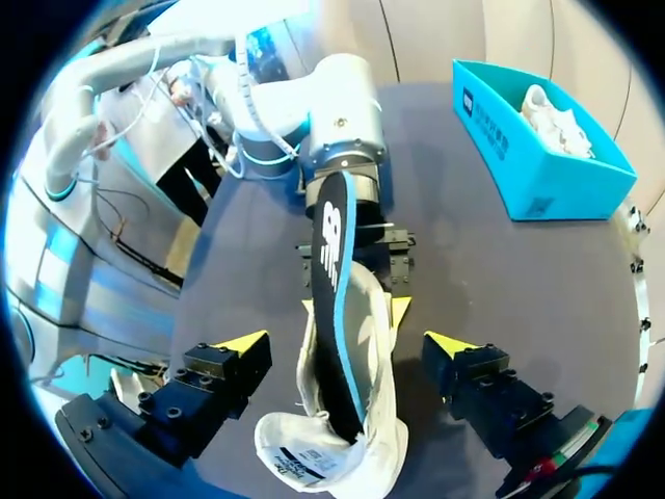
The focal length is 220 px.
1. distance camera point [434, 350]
3.6 inches.
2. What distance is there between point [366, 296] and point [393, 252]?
About 2.6 inches, straight-line.
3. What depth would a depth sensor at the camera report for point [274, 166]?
Close to 12.8 inches.
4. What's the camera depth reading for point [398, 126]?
Somewhere near 16.8 inches.
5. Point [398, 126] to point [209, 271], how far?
I'd say 20.3 inches.
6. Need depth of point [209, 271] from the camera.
15.0 inches.
